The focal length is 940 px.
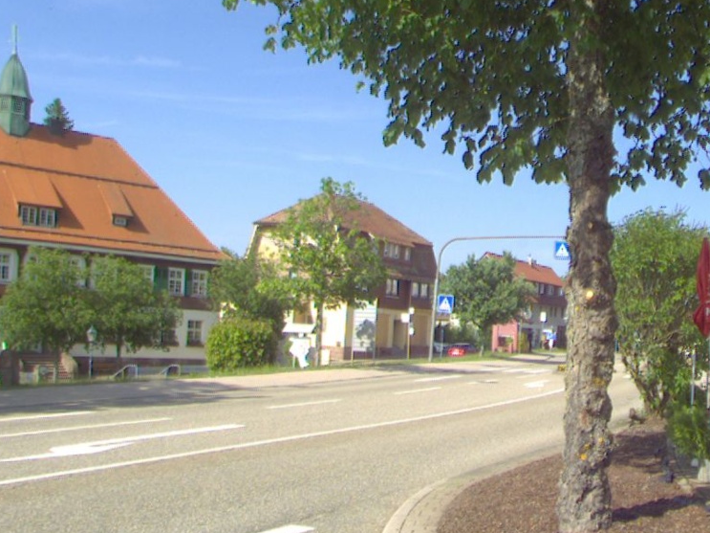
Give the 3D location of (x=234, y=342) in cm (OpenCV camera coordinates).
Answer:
(-432, 270, 3487)

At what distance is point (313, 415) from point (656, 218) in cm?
700

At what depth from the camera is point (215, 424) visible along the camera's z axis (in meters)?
15.1

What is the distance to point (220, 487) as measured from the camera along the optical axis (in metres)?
9.48

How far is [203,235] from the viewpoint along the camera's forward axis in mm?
72945

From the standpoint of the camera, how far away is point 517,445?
13562mm

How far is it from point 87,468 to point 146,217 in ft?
203

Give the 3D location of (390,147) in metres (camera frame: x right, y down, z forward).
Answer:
(0.34, -1.01, 8.44)

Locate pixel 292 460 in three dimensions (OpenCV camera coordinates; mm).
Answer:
(-742, 2276, 11460)

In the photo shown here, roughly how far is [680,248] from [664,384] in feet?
8.01

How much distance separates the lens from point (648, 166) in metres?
8.00

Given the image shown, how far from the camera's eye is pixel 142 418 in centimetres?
1583

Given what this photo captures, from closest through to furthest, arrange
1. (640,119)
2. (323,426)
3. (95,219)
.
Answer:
(640,119) < (323,426) < (95,219)

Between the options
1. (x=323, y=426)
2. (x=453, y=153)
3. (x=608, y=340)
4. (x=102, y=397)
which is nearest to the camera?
(x=608, y=340)

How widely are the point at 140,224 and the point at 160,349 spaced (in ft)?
28.8

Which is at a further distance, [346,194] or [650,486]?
[346,194]

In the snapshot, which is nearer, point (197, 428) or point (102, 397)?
point (197, 428)

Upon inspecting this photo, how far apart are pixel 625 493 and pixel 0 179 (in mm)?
63856

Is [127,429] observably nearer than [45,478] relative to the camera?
No

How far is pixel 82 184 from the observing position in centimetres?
6970

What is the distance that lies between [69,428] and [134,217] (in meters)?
57.2

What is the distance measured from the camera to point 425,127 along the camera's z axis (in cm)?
1005

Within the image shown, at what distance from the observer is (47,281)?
55977mm
